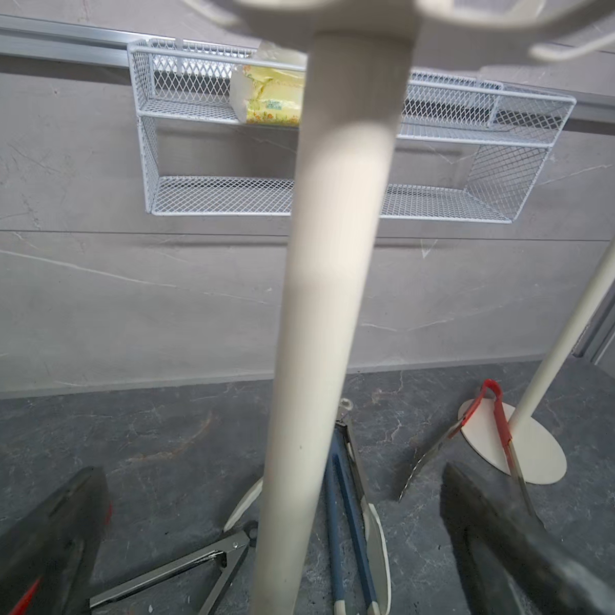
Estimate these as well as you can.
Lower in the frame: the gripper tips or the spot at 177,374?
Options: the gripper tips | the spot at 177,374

the gripper tips

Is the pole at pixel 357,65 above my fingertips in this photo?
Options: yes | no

yes

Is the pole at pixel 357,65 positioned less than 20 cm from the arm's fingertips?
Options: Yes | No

Yes

